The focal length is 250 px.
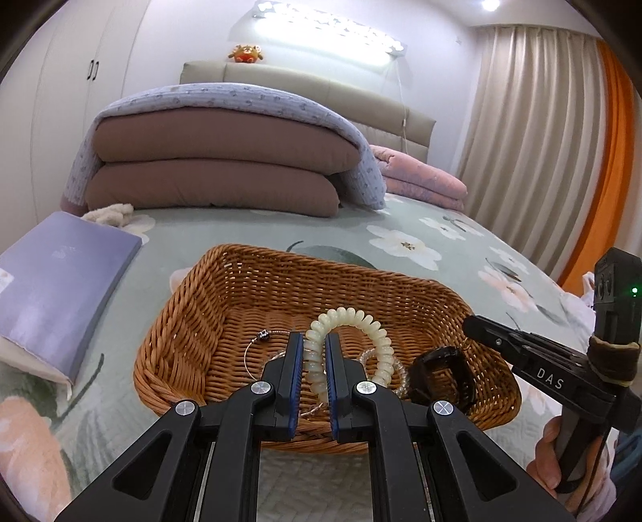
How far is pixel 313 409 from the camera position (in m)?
0.165

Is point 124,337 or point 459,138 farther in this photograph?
point 459,138

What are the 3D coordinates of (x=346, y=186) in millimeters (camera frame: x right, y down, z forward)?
(87, -253, 672)

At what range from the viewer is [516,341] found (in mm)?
121

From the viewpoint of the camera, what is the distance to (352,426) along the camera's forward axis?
6.4 centimetres

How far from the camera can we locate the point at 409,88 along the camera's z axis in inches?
59.16

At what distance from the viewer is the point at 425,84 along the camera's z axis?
4.902 ft

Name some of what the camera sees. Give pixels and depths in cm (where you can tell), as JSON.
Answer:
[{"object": "dark bead", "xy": [263, 336], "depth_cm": 21.2}, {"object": "cream coil bracelet", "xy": [361, 321]}, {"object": "wicker basket", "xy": [193, 346], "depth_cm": 16.4}, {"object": "lavender book", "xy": [56, 288]}]

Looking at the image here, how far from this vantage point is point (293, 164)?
0.518 meters

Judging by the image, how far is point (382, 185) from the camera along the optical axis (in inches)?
26.09

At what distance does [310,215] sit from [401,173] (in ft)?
2.662

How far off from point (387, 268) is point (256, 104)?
427 millimetres

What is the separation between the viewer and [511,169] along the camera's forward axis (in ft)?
4.402

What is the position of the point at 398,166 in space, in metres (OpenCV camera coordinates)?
(0.412, -0.546, 1.113)

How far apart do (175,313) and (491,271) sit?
2.388 ft

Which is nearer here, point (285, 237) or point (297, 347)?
point (297, 347)

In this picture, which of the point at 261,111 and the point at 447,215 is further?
the point at 447,215

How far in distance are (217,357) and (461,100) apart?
8.712 feet
